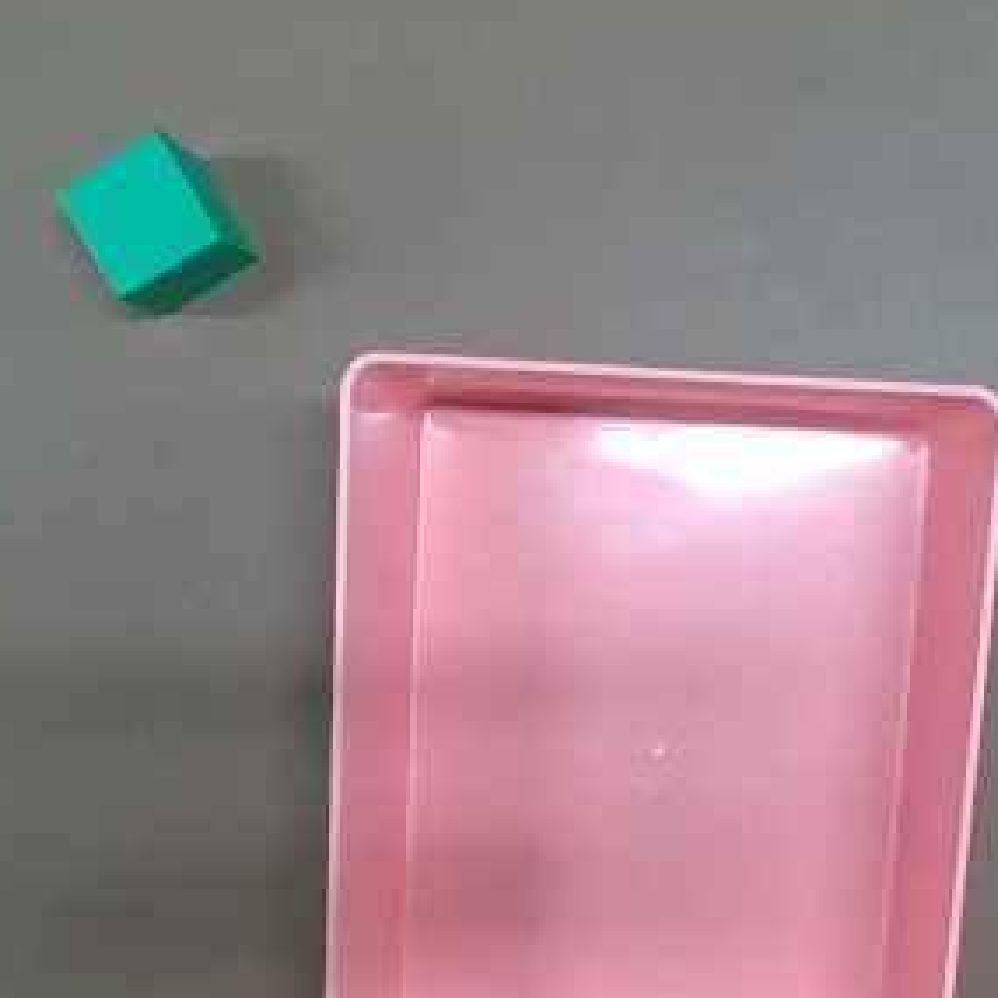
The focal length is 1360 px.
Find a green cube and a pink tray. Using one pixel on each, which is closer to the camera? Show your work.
Green cube: pixel (159, 229), depth ~ 53.8 cm
Pink tray: pixel (667, 614), depth ~ 60.2 cm
Compare the depths: 53.8 < 60.2
Answer: green cube
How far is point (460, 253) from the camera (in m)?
0.584
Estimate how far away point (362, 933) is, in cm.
56.8
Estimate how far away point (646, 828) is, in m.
0.616
